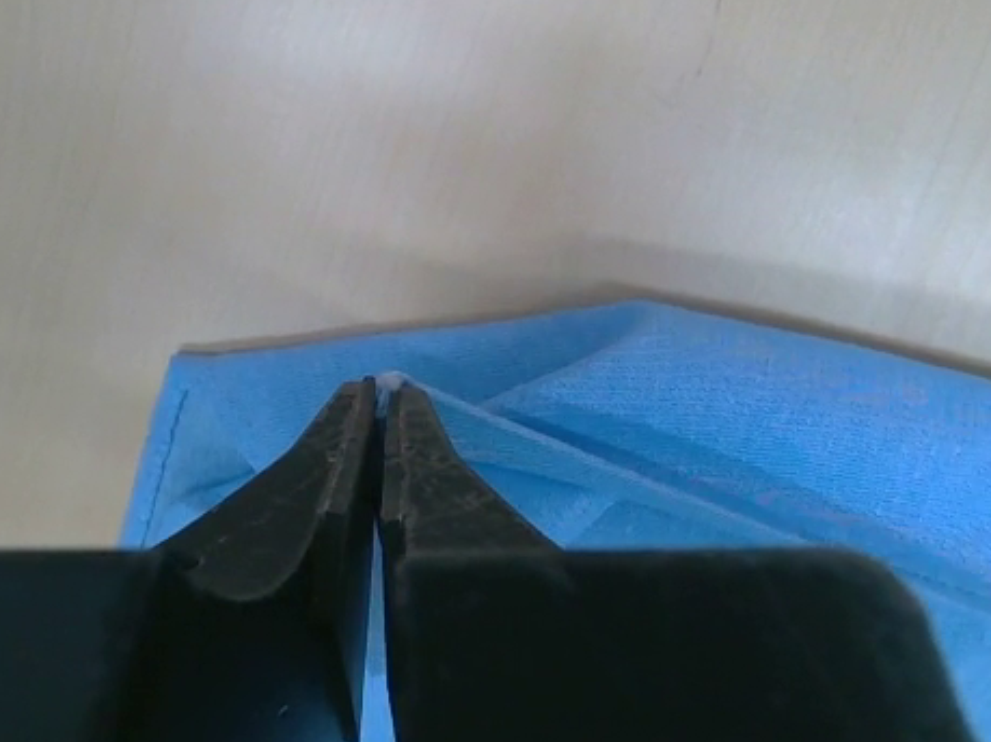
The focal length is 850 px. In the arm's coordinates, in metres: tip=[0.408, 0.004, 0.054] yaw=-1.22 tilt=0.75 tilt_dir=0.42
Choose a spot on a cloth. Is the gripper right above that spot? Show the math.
Cloth: at (637, 421)
Spot straight below the gripper: (400, 363)
Gap right in the image ≈ 0.049 m
Gap up in the image ≈ -0.011 m
Image right, in the arm's axes = (cos(yaw), sin(yaw)) = (cos(-1.22), sin(-1.22)) = (0.344, -0.939)
Image up, in the arm's axes = (-sin(yaw), cos(yaw)) = (0.939, 0.344)
Move = gap right × image right + gap up × image up = 0.049 × (0.344, -0.939) + (-0.011) × (0.939, 0.344) = (0.007, -0.050) m
Target = tip + move = (0.408, 0.004) + (0.007, -0.050) = (0.415, -0.046) m
Distance to move = √(0.007² + (-0.050)²) = 0.050 m
Lined up (within 0.02 m)? 0.050 ≥ 0.02, so no
